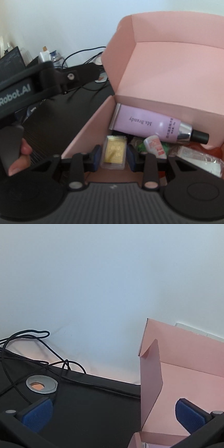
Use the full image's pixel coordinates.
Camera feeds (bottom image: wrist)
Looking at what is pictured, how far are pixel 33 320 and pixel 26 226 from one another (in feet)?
0.712

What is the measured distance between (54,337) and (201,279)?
352 mm

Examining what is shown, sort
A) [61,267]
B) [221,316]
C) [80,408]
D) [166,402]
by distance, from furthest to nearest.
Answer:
[221,316]
[61,267]
[80,408]
[166,402]

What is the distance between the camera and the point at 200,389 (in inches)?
9.73

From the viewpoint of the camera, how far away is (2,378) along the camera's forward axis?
29.1 centimetres

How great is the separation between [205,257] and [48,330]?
1.285 feet

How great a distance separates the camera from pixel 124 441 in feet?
0.776

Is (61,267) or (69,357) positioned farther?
(69,357)

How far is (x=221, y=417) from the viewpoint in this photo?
0.265ft

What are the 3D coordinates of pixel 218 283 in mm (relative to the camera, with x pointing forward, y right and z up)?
(399, 250, 131)

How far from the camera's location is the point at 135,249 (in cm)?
37.7

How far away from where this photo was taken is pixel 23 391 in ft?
0.913

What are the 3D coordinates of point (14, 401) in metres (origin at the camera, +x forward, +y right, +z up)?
(0.249, -0.146, -0.094)

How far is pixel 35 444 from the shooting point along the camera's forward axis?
0.205 feet

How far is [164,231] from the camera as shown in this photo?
1.216 ft

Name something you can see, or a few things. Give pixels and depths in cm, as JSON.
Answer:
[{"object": "black desk", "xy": [92, 407], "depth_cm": 29.6}, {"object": "white wall", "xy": [87, 263], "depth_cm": 37.8}]

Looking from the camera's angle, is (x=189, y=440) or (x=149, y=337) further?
(x=149, y=337)

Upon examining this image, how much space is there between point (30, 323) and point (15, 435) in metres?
0.363
